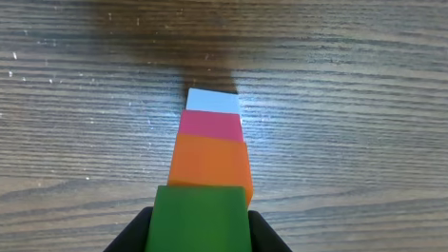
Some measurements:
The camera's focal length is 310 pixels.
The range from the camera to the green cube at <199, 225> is 80 mm.
